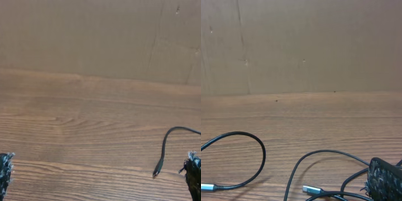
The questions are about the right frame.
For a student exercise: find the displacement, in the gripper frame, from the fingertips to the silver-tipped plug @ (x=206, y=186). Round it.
0.12 m to the left, then 0.18 m down, then 0.14 m forward
